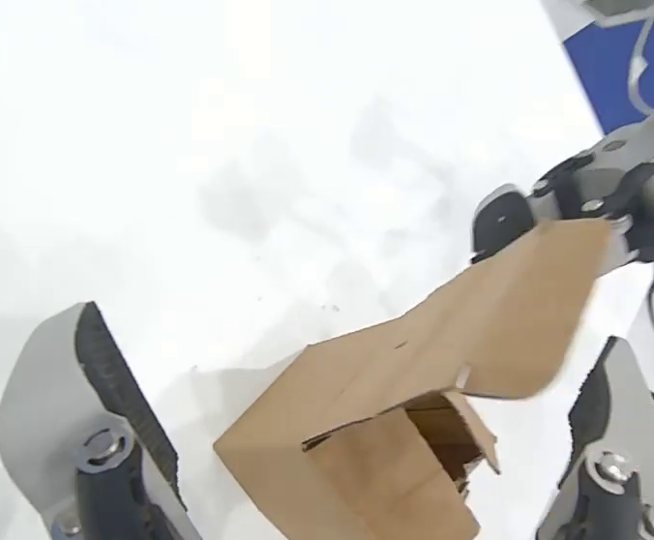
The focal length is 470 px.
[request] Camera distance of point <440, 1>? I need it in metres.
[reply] Roughly 0.482 metres from the viewpoint.
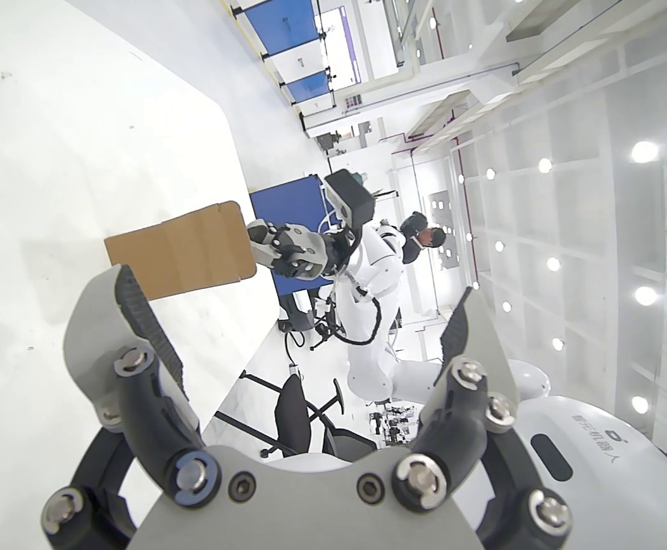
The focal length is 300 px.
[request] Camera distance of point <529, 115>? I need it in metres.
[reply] Roughly 4.835 metres from the viewpoint.
